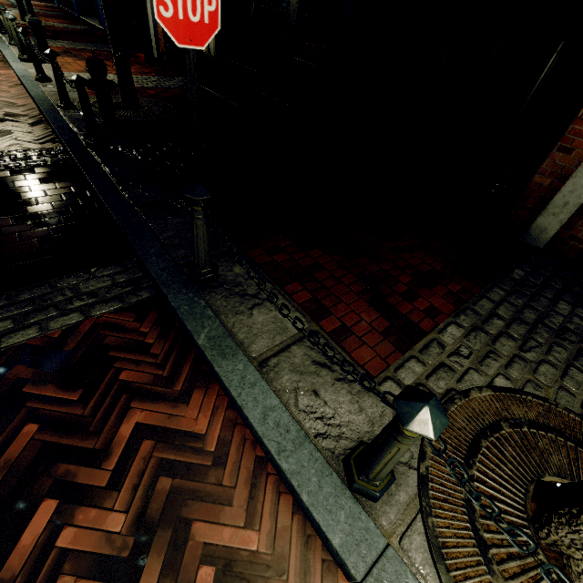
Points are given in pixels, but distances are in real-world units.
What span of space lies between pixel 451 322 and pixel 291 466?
1996 millimetres

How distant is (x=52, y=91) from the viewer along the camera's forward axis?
594 cm

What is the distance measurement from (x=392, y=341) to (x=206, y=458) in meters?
1.67

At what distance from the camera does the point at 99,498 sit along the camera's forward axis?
1.55 m

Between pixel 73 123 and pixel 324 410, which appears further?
pixel 73 123

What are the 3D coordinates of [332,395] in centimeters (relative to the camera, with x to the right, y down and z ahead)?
(28, 72, 203)

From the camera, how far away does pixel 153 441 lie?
1787mm

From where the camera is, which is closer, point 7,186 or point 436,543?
point 436,543

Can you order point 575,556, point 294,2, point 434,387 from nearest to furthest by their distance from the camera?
point 575,556
point 434,387
point 294,2

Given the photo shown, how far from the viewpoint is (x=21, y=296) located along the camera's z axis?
2.39 m

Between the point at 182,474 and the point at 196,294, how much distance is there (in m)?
1.32

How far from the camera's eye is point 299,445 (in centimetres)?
175

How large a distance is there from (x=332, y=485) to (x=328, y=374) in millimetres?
702

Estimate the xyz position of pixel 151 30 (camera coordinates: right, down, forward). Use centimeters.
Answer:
(-490, -915, 1022)

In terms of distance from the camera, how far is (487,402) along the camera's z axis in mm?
2164

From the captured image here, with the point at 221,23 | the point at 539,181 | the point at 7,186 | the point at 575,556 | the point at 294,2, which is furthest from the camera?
the point at 221,23

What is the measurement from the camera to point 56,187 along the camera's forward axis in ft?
12.0

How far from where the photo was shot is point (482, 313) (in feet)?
9.53

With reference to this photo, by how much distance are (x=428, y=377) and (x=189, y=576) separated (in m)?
1.90

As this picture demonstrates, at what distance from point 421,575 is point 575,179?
15.1 ft

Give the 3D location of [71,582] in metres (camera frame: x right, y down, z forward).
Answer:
(-1.00, 1.32, 1.33)

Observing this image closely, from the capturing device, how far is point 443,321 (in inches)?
109
